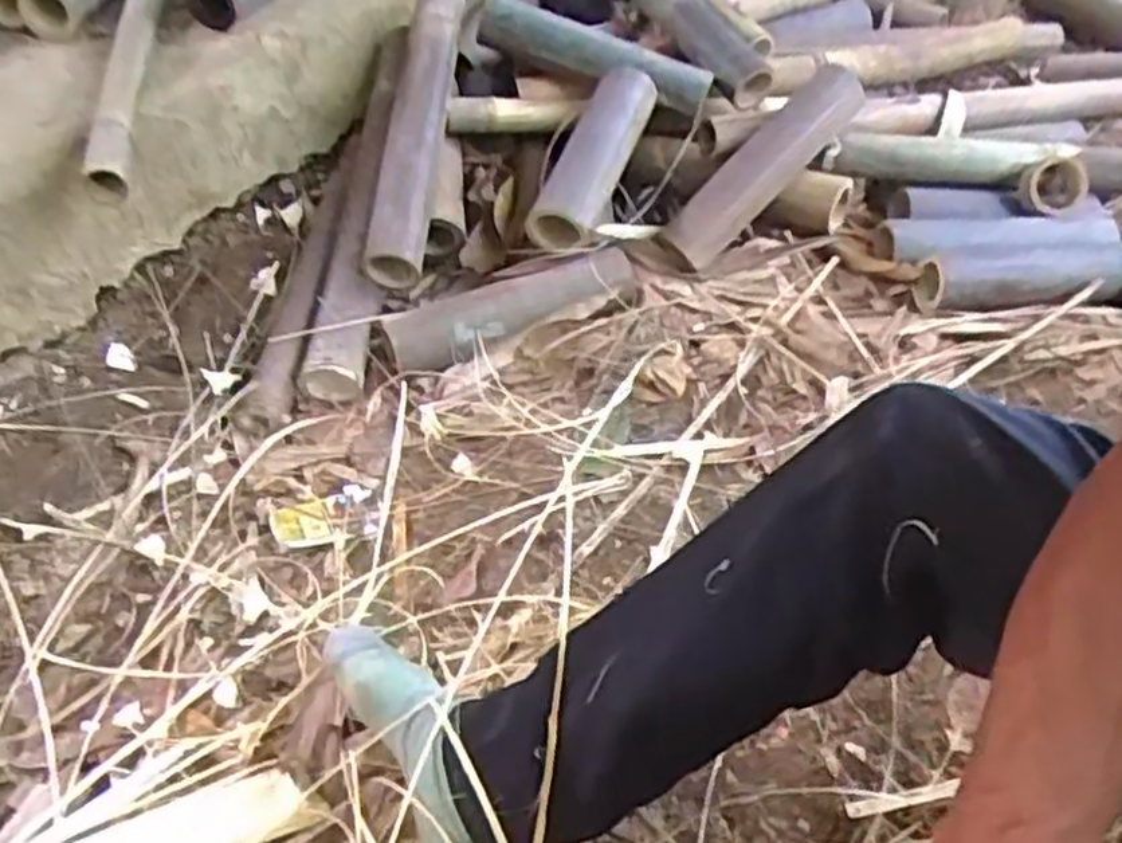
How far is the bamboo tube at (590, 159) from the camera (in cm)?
123.4
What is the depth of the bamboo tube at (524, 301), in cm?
114.8
